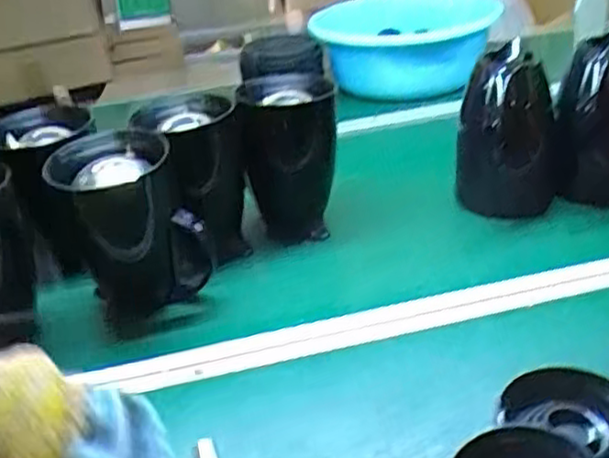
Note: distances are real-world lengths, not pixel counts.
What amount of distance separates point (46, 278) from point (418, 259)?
0.48 meters

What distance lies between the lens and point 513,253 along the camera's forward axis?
3.110 feet

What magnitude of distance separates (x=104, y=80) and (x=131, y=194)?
152.6cm

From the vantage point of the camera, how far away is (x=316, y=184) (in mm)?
1010

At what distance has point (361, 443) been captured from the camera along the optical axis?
60.9 cm

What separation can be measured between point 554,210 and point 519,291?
22.7 cm

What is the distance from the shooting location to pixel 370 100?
1303mm

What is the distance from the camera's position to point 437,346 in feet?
2.32

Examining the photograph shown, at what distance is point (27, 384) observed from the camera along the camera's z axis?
0.727 feet

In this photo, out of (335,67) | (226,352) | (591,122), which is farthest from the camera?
(335,67)

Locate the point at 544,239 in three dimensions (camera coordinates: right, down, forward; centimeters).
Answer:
(32.7, 1.4, 94.3)

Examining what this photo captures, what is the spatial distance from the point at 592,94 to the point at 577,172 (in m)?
0.12

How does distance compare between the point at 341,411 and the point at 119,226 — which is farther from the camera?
the point at 119,226

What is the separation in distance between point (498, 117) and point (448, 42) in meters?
0.57

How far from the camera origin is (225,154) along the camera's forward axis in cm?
87.4

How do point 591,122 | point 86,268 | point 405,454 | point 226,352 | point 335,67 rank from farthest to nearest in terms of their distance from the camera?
point 335,67 → point 591,122 → point 86,268 → point 226,352 → point 405,454

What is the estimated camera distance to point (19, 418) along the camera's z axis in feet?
0.68

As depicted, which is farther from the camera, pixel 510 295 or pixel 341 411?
pixel 510 295

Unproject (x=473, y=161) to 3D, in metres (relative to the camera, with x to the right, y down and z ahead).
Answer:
(0.216, -0.087, 0.884)

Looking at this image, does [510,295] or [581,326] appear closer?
[581,326]

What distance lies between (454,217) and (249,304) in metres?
0.32

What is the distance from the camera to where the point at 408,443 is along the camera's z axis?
0.60 metres

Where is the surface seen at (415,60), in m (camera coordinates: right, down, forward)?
(0.218, -0.330, 1.352)
